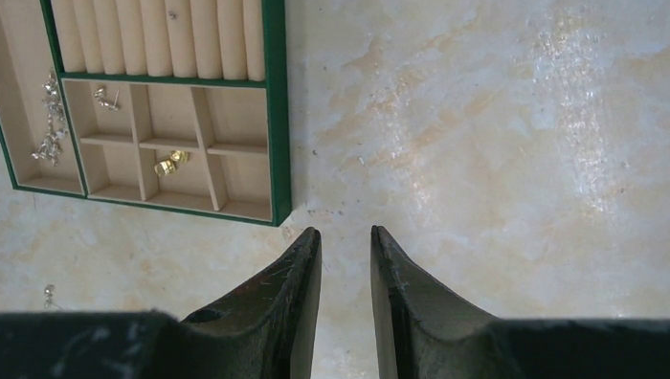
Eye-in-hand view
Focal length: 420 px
pixel 286,23 camera distance: 237mm.
pixel 141,204 depth from viewpoint: 288mm.
farther from lens, pixel 521,185 or pixel 222,326: Pixel 521,185.
distance from camera to pixel 582,100: 206mm.
d(pixel 222,326, pixel 575,219): 225mm.
pixel 11,21 depth estimate: 288mm.
